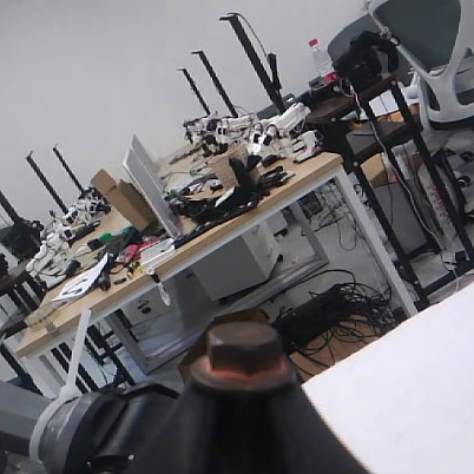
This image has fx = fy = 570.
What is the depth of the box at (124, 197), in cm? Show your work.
Physical size ≈ 28.3 cm
Edges: (99, 172), (150, 223)
Size in pixels = √((150 - 99)² + (223 - 172)²) = 72 px
Distance = focal length · physical size / size in pixels = 570 · 28.3 / 72 = 224.0 cm
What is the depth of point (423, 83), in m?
2.482
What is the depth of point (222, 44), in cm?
457.6
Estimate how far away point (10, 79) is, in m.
4.446
